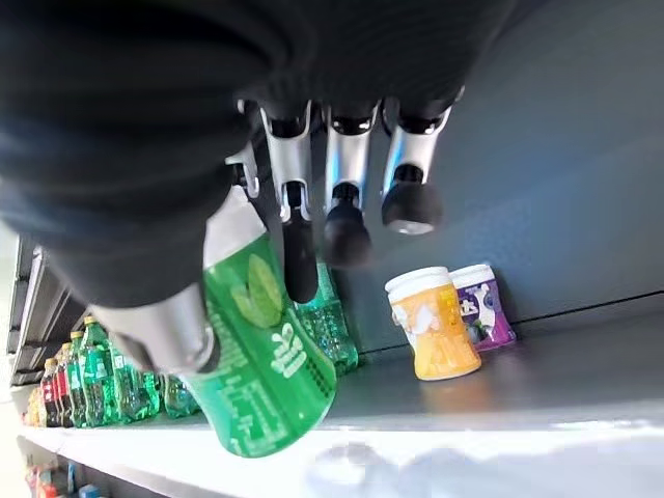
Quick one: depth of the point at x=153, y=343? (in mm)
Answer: 78 millimeters
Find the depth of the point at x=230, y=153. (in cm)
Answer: 6.2 centimeters
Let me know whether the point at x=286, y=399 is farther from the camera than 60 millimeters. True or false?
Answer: true
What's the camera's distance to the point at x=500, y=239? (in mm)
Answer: 332 millimeters
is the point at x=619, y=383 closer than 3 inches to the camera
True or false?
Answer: false
